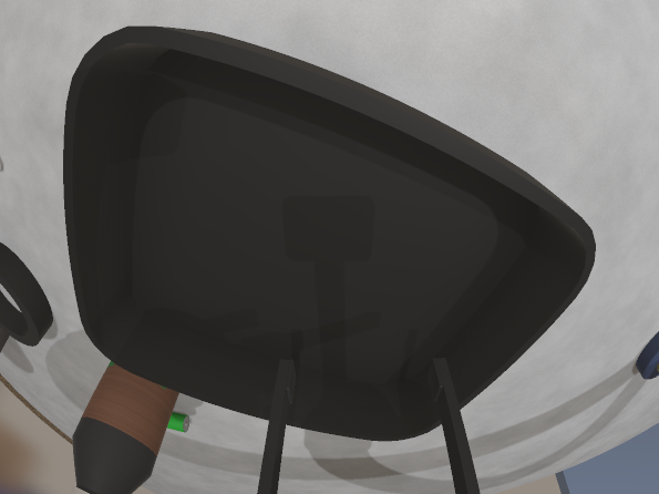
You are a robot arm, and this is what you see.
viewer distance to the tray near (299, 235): 154 millimeters.
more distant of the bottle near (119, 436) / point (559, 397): Point (559, 397).
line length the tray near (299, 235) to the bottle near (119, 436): 149 millimeters.
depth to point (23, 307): 173 millimeters.
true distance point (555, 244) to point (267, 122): 141 millimeters.
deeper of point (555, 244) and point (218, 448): Point (218, 448).
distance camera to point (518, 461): 356 millimeters.
